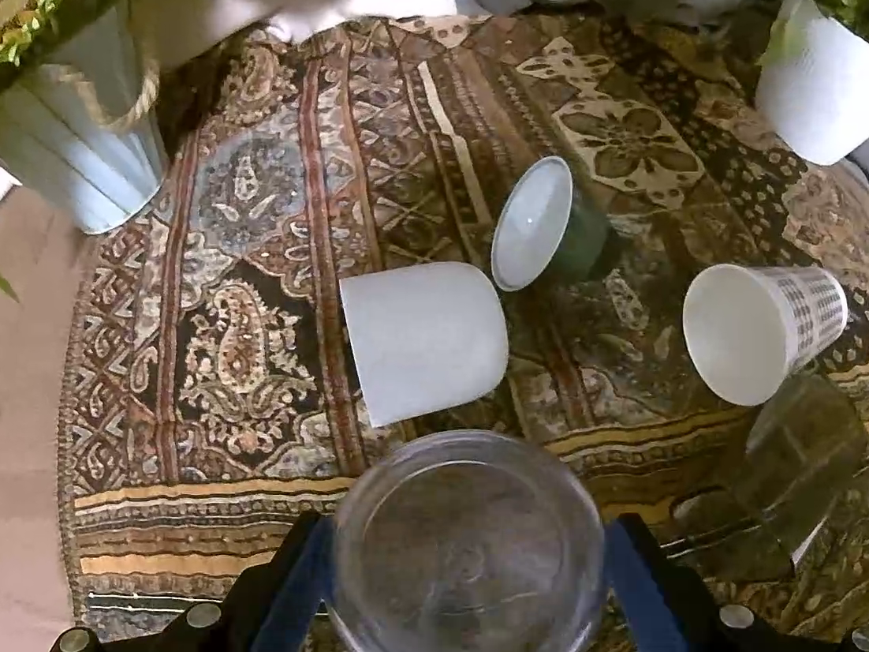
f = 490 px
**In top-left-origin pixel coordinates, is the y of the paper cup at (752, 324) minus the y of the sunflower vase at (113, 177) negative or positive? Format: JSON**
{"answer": "positive"}

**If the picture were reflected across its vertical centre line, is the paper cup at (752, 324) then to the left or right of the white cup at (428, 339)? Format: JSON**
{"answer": "left"}

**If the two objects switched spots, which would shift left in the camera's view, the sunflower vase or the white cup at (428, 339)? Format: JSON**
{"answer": "the white cup"}

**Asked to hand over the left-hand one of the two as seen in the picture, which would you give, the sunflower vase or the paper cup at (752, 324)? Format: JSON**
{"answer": "the sunflower vase"}

